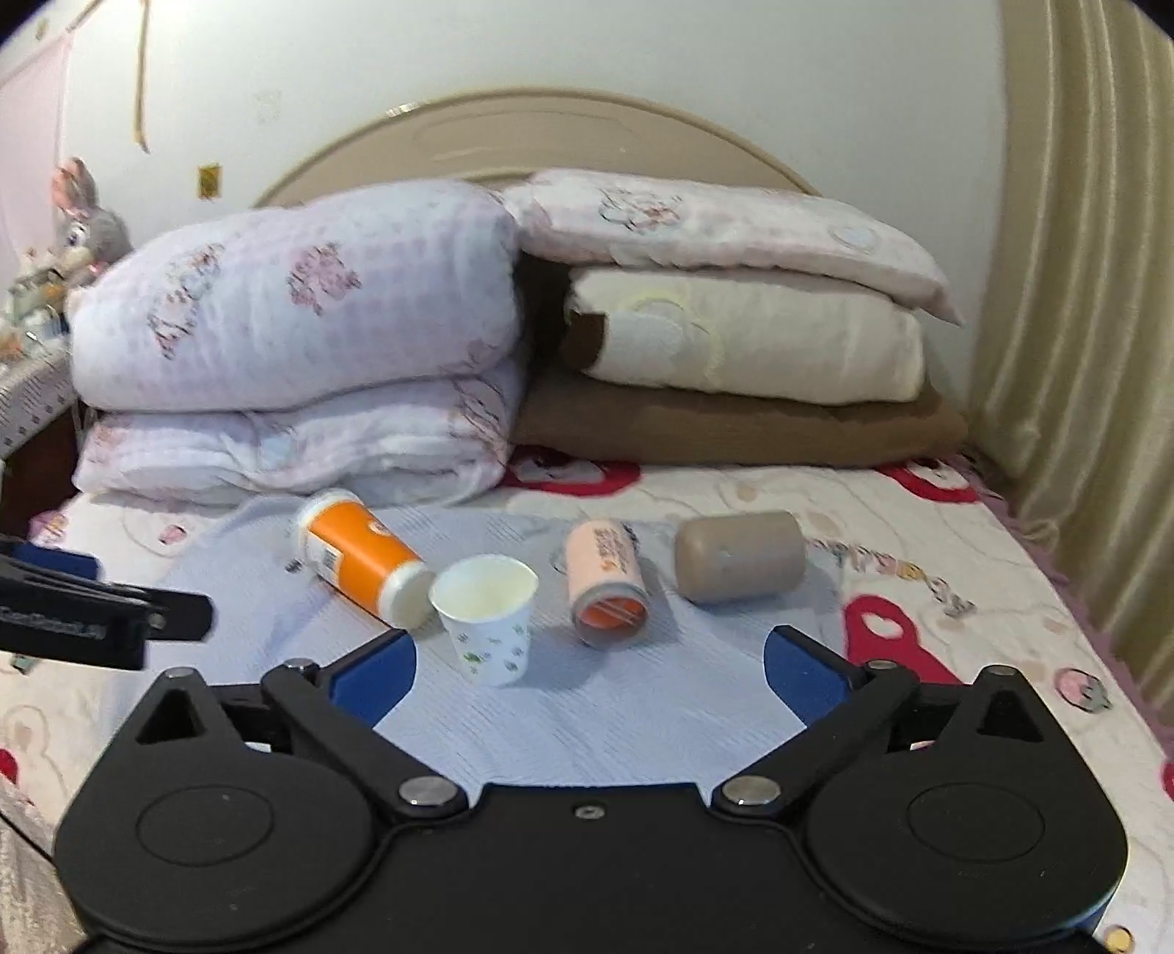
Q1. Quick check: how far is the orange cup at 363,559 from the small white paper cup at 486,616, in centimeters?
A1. roughly 13.2 cm

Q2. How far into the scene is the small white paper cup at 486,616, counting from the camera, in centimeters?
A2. roughly 36.7 cm

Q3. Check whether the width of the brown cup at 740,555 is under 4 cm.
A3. no

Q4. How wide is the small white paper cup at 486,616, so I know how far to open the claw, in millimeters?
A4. roughly 63 mm

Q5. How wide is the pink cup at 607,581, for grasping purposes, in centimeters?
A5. roughly 5.9 cm

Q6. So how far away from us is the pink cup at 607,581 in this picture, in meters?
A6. roughly 0.408 m

